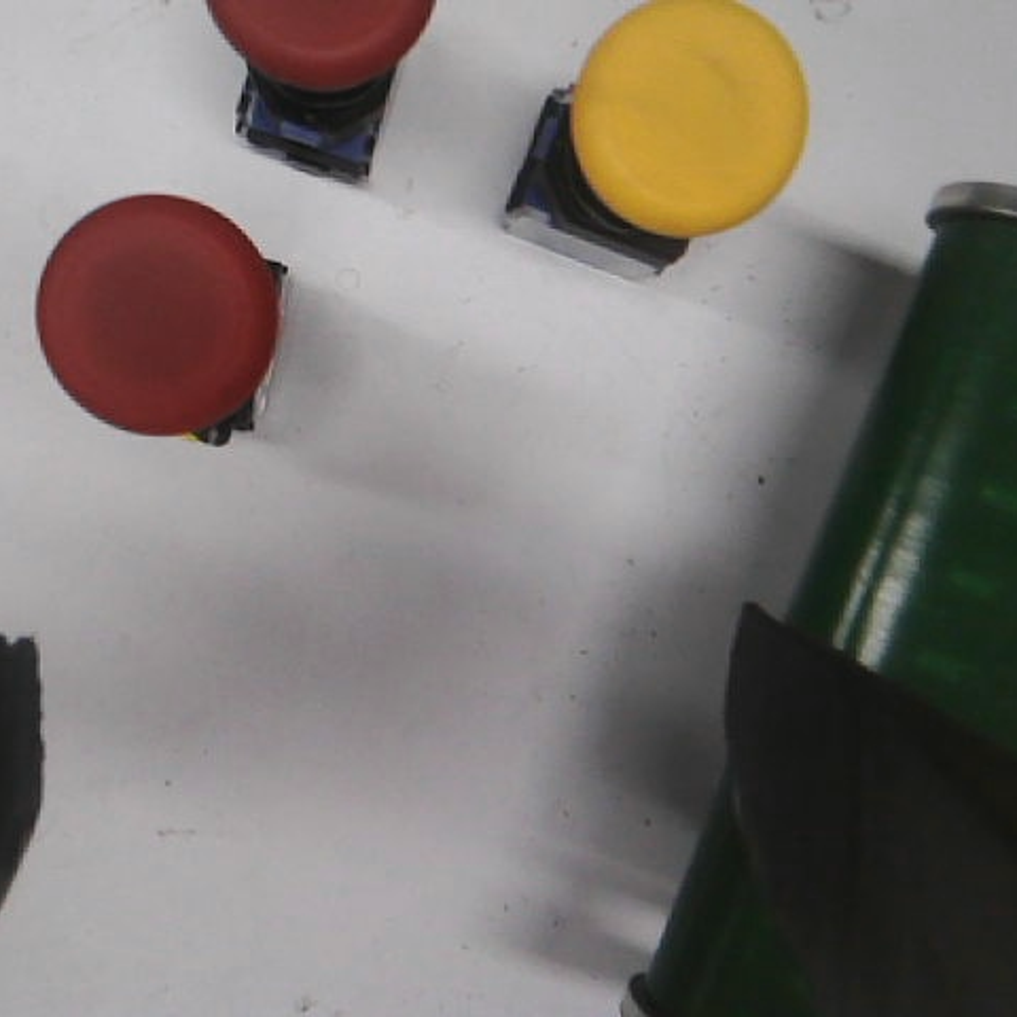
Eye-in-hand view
Q1. From the camera, how far is the yellow button located at x=689, y=126 (centimetres)?
A1. 16.8 cm.

Q2. how wide would u say the red button located at x=157, y=297 is
In centimetres, please.
A2. 3.8 cm.

Q3. Depth estimate for the red button located at x=157, y=297, please. In centimetres, please.
A3. 16.8 cm.

